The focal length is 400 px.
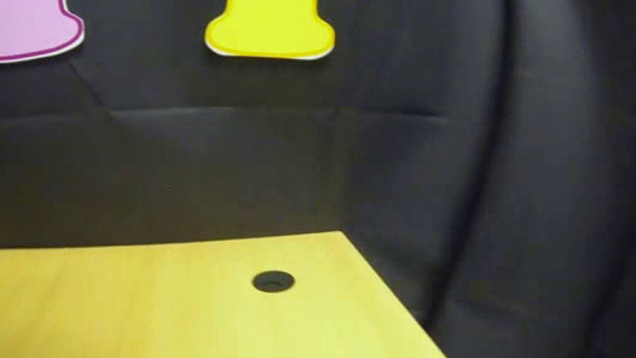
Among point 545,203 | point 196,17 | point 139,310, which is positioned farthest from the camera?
point 545,203

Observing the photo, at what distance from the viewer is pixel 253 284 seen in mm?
448

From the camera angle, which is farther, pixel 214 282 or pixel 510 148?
pixel 510 148

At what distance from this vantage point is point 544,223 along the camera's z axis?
49.1 centimetres

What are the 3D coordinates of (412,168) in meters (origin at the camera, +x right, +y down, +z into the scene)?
(0.145, -0.019, 0.579)

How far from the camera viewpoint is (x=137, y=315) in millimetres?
360

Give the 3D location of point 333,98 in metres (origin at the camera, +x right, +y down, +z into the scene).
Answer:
(0.023, -0.120, 0.509)

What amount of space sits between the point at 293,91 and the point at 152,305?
0.343m

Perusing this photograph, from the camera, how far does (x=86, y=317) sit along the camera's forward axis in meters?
0.340

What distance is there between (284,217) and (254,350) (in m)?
0.267

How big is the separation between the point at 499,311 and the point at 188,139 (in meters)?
0.549

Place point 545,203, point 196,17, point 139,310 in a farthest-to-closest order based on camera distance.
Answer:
point 545,203, point 196,17, point 139,310

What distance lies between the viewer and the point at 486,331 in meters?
0.551

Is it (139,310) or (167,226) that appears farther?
(167,226)

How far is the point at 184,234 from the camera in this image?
537mm

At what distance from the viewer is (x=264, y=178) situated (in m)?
0.533

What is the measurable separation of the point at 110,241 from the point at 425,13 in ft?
1.940

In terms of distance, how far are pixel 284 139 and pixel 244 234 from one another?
0.565ft

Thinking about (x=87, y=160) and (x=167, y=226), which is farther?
(x=167, y=226)

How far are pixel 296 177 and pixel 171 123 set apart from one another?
19.2 cm

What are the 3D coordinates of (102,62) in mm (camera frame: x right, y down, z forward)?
(-254, -170, 403)

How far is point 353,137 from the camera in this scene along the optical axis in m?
0.540

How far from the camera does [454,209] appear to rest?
595 millimetres
